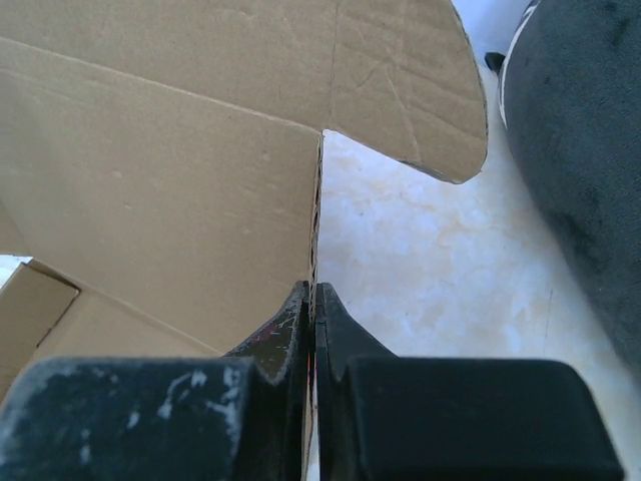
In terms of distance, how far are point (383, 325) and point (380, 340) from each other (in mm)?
14

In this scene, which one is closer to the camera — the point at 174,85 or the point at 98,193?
the point at 174,85

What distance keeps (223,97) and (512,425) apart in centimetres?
13.2

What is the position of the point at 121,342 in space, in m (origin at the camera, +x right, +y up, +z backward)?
(-0.174, -0.086, -0.342)

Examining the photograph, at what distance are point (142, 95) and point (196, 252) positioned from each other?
8.2 centimetres

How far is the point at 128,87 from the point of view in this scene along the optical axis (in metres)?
0.154

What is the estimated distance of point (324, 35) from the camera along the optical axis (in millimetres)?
105

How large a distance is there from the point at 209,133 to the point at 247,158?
0.058ft

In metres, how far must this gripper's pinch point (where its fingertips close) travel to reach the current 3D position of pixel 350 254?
0.232

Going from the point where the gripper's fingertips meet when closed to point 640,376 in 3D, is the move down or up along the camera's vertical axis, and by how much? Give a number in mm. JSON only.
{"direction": "down", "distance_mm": 76}

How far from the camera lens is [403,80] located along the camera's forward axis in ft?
0.344

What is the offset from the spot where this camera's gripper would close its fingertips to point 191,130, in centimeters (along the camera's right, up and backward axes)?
(-4.7, 6.4, -0.4)

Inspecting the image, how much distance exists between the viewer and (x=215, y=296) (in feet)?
0.744

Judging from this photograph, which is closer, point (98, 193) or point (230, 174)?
point (230, 174)

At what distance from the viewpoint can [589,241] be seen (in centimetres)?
27.4

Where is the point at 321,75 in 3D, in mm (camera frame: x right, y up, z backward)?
(0, 48, -113)

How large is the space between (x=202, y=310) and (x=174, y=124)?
5.03 inches

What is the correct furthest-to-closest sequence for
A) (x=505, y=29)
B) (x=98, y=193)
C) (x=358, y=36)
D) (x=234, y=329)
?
(x=505, y=29) > (x=234, y=329) > (x=98, y=193) > (x=358, y=36)

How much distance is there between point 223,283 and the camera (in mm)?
214

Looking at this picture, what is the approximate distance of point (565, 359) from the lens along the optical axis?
340 millimetres

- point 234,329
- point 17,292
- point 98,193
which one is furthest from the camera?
point 17,292

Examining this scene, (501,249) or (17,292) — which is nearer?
(17,292)

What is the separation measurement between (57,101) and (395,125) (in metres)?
0.160

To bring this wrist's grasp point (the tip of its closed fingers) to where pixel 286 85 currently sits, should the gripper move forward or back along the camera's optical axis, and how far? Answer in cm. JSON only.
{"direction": "back", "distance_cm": 2.9}

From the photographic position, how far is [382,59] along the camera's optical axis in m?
0.103

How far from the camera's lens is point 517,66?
322 mm

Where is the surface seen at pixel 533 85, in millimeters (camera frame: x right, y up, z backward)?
(163, 121, -297)
